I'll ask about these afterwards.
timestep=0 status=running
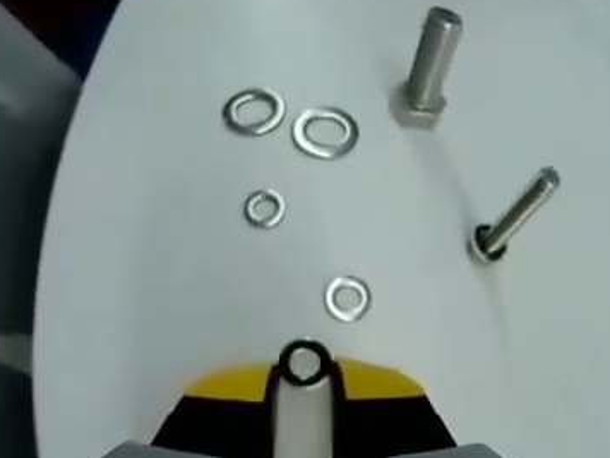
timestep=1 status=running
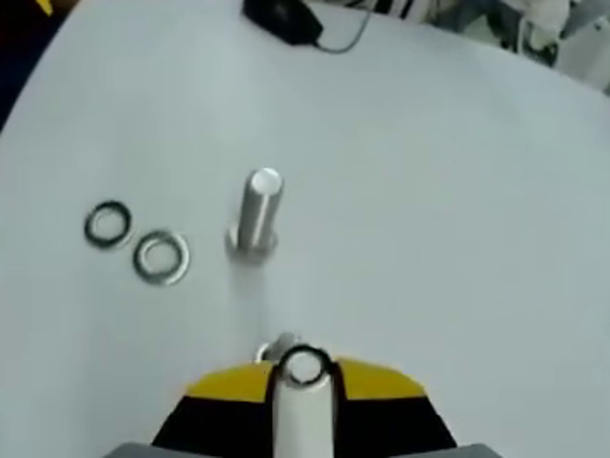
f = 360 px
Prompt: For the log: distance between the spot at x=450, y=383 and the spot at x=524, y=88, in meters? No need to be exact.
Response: 0.49 m

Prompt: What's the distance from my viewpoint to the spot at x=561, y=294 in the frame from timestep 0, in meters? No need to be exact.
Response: 0.15 m

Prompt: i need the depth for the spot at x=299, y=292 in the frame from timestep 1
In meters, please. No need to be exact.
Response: 0.23 m

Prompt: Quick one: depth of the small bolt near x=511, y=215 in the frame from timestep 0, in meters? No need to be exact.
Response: 0.13 m

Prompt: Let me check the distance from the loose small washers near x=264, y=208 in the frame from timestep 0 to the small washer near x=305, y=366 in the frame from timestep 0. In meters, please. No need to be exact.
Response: 0.08 m

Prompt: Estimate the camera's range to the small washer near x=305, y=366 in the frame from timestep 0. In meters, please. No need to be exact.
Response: 0.13 m

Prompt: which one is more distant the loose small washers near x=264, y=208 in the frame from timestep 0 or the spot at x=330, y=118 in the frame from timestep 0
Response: the spot at x=330, y=118 in the frame from timestep 0

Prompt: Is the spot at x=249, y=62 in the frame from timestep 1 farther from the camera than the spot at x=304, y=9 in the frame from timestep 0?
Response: yes

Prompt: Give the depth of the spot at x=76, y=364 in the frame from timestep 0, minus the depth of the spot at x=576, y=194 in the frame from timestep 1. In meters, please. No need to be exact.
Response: -0.23 m

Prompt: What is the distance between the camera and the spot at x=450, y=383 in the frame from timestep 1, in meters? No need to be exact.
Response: 0.22 m

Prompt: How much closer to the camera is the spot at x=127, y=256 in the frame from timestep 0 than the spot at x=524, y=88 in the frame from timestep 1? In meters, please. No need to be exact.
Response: 0.32 m

